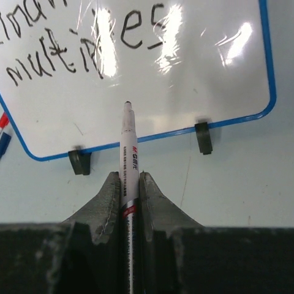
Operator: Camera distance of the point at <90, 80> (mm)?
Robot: roughly 278 mm
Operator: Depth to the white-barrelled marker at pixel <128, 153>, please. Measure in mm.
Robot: roughly 137 mm
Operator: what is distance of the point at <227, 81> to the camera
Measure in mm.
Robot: roughly 255 mm
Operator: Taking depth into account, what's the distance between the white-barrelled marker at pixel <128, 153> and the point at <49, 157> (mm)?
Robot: roughly 227 mm
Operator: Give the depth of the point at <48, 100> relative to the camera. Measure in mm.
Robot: roughly 298 mm
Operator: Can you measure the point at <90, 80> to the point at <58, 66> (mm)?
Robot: roughly 38 mm
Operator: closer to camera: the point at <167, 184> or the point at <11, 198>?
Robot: the point at <167, 184>
